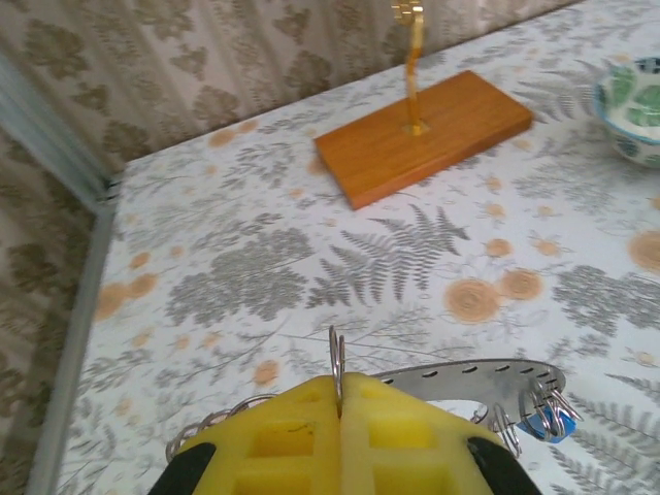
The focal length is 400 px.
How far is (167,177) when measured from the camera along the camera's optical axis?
1.771ft

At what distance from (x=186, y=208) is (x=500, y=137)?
14.42 inches

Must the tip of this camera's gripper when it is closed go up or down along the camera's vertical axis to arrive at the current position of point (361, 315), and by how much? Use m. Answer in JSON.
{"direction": "down", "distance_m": 0.022}

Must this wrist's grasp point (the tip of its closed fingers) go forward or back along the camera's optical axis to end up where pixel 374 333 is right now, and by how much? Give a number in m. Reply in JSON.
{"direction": "forward", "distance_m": 0.232}

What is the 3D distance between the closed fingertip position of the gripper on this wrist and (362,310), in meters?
0.248

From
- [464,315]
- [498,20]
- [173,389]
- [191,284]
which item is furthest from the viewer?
[498,20]

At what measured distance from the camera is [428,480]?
0.060 meters

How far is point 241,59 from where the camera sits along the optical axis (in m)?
0.535

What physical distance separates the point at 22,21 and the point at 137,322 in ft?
1.227

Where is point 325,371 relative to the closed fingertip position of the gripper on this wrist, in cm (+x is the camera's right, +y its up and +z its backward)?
(-0.8, -6.3, -22.2)

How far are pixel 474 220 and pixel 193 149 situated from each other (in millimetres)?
401

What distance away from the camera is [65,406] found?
37.6 cm

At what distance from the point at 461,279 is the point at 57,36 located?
53.4 centimetres

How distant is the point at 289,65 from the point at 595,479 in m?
0.547

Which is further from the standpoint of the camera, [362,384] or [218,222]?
[218,222]

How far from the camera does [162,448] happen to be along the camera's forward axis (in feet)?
1.020

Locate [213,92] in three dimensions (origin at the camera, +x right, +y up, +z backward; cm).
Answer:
(-16.7, 21.8, -55.9)

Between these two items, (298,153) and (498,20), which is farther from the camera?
(498,20)

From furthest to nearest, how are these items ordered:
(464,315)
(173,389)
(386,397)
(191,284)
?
(191,284) > (173,389) > (464,315) > (386,397)

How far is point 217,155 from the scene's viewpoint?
543 mm

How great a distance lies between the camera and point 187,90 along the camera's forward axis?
549 mm

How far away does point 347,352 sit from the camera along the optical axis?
12.66 inches

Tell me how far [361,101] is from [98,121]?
0.366 metres

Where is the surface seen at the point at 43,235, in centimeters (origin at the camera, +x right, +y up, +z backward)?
(-36.1, 1.6, -49.6)

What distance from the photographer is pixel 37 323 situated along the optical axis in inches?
17.50

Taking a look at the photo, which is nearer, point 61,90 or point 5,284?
point 5,284

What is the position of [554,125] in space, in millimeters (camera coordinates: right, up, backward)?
(232, 129, -418)
